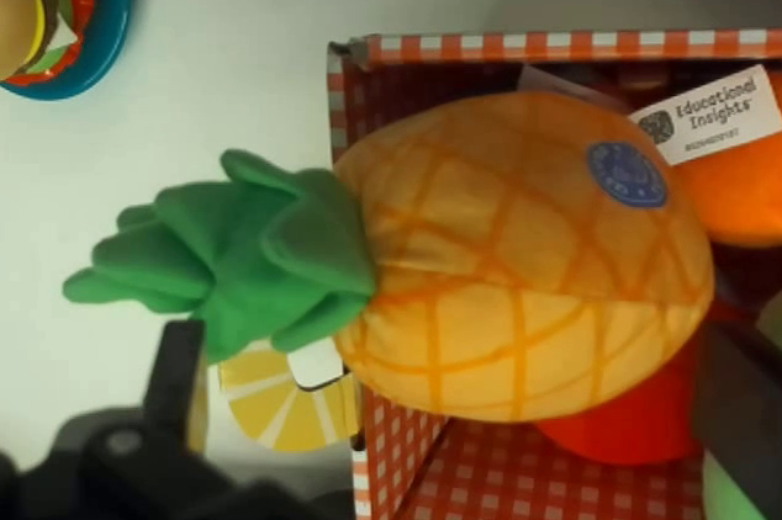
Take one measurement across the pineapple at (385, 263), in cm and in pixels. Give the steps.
Real span ≈ 6.5 cm
Endpoints: (358, 143), (418, 408)
Span in pixels = √((418 − 358)² + (408 − 143)²) = 272 px
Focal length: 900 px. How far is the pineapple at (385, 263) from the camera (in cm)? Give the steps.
Distance from the camera = focal length × real span ÷ span in pixels = 900 × 6.5 ÷ 272 = 21.5 cm
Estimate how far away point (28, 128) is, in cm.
40.8
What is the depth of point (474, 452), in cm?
35.2
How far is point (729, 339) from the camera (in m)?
0.146
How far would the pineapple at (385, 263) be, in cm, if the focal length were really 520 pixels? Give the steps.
Distance from the camera = focal length × real span ÷ span in pixels = 520 × 6.5 ÷ 272 = 12.4 cm
